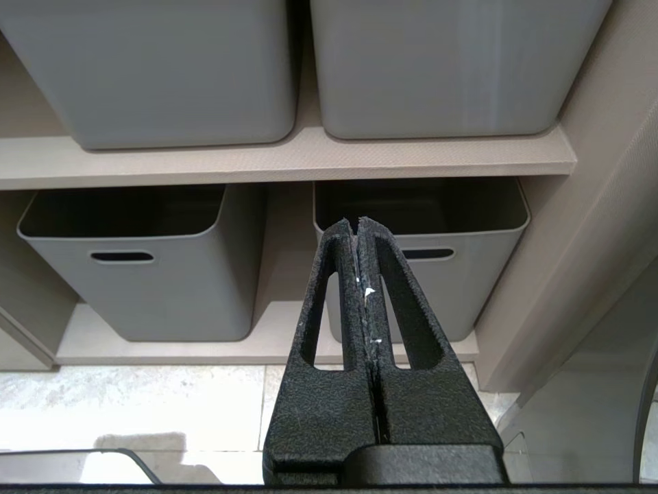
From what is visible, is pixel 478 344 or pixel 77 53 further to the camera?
pixel 478 344

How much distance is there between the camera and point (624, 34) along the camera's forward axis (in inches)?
13.25

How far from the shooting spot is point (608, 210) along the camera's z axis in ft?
1.238

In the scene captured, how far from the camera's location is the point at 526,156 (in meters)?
0.426

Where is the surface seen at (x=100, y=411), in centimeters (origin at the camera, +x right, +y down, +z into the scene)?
(-38.5, 27.7, 73.3)

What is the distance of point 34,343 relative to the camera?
710 mm

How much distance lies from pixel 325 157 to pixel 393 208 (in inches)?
13.36

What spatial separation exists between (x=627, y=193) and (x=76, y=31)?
0.464 meters

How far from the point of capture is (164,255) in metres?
0.561

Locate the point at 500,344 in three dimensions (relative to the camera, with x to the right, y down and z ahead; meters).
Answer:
(0.239, 0.136, 0.624)

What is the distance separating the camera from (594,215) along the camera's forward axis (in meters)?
0.391

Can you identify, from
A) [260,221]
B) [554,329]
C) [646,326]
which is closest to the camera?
[646,326]

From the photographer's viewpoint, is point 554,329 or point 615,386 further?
point 554,329

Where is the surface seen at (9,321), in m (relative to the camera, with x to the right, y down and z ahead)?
(-0.485, 0.113, 0.657)

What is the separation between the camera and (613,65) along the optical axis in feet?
1.152

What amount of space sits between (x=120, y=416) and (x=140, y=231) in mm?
317

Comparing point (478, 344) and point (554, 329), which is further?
point (478, 344)

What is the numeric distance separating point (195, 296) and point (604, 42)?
1.825 ft

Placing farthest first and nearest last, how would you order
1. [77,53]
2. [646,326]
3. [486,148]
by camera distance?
1. [486,148]
2. [77,53]
3. [646,326]

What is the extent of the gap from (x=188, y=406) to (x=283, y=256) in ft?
1.033

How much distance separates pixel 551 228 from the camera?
466 millimetres

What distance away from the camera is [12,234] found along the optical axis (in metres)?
0.666

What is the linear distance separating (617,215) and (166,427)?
68.8cm
